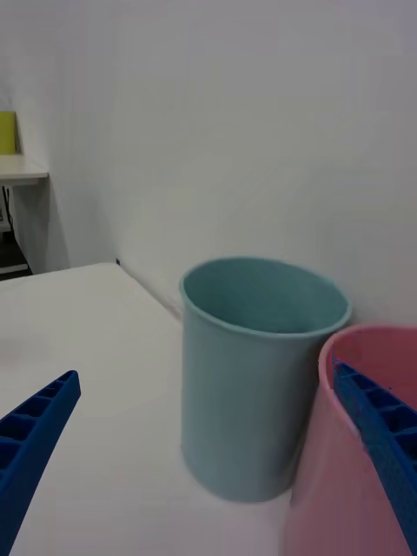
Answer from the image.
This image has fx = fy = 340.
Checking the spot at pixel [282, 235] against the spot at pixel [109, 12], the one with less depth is the spot at pixel [282, 235].
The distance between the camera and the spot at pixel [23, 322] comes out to 62.3 centimeters.
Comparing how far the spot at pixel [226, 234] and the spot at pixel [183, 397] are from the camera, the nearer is the spot at pixel [183, 397].
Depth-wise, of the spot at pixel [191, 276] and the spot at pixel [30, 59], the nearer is the spot at pixel [191, 276].
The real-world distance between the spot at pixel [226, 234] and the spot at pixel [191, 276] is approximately 17.6 centimeters.
